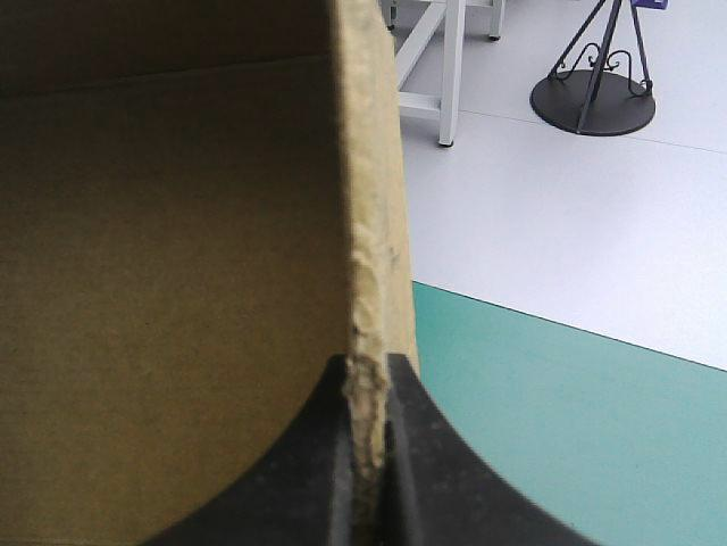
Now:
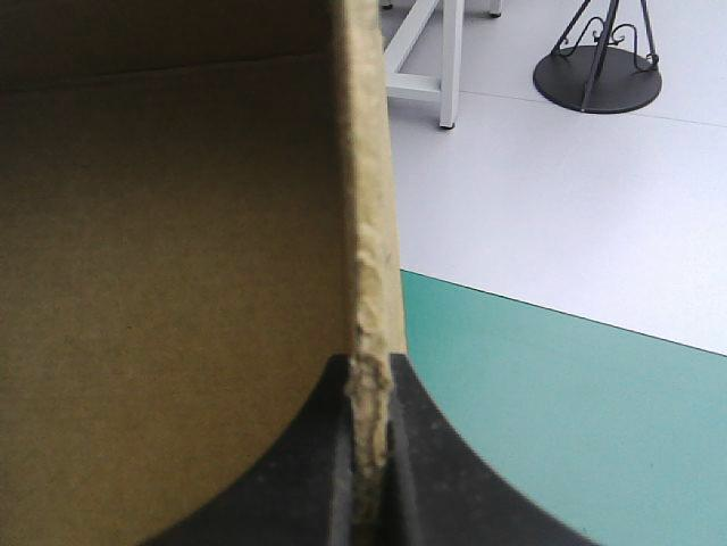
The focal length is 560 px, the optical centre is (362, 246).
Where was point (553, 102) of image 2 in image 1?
[550, 124]
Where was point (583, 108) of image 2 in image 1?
[578, 130]
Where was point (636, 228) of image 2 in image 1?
[629, 248]
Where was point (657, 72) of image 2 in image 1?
[650, 97]
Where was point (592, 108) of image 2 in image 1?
[587, 130]
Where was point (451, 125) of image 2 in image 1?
[450, 143]
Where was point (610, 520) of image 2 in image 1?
[599, 518]
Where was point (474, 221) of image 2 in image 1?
[470, 237]
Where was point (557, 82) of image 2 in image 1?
[554, 104]
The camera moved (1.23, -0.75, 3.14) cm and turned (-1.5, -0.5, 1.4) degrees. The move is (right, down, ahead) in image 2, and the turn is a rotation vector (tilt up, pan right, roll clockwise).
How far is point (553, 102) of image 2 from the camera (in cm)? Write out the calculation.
In image 1: (550, 124)
Lens distortion: small
Without the rotation = (550, 124) rotated by (1.5, 0.5, -1.4) degrees = (553, 103)
Parallax in y = 103 - 102 = 1 px, too small to triangulate
Estimated depth ≈ 232.7 cm
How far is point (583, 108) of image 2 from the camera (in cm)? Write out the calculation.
In image 1: (578, 130)
Lens distortion: small
Without the rotation = (578, 130) rotated by (1.5, 0.5, -1.4) degrees = (582, 109)
Parallax in x = 582 - 583 = -1 px, too small to triangulate
Estimated depth ≈ 225.7 cm
